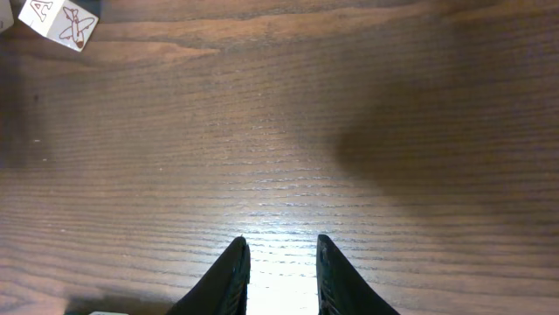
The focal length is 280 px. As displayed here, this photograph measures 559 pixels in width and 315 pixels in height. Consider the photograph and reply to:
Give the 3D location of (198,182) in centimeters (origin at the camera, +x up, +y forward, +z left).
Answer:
(-1.8, 19.2, 5.3)

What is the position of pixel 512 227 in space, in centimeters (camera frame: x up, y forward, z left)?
(-3.7, 14.8, -12.4)

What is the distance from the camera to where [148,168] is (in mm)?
201

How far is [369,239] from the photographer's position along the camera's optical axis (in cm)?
16.5

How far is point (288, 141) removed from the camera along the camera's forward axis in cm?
17.8

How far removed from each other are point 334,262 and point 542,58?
16.5 cm

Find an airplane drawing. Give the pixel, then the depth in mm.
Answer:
(77, 27), 206 mm

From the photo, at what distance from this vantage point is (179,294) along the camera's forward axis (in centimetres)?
19.2

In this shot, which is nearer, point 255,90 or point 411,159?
point 411,159

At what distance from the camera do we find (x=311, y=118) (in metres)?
0.175

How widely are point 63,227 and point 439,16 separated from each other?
0.974 feet

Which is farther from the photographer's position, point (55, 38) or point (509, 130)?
point (55, 38)

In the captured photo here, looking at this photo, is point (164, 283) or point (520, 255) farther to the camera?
point (164, 283)

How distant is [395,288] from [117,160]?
204 mm

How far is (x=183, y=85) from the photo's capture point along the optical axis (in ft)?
0.646

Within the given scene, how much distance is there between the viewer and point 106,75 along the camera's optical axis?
8.37 inches

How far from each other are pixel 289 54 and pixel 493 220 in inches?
5.87

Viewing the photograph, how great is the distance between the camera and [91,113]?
215 millimetres
